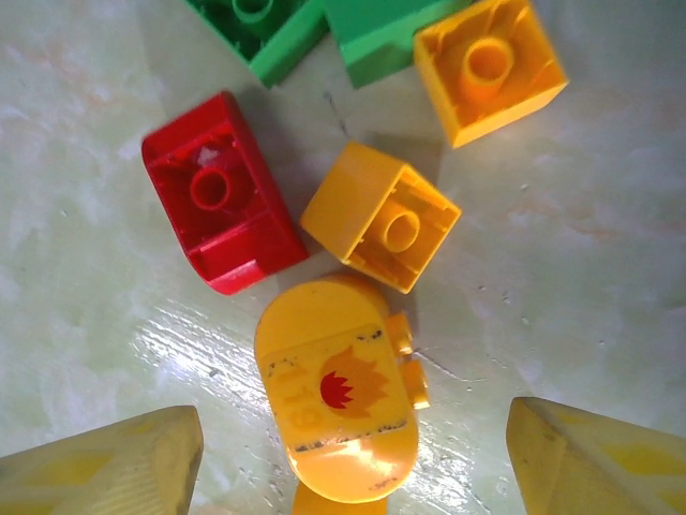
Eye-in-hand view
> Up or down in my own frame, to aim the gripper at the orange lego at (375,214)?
up
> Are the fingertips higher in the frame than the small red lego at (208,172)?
no
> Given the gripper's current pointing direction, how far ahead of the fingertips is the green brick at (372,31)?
about 5.7 centimetres
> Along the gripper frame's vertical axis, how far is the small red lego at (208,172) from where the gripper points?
up 4.2 centimetres
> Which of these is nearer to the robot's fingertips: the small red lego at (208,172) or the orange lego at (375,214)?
the orange lego
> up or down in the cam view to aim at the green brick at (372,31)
up
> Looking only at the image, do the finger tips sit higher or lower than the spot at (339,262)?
lower
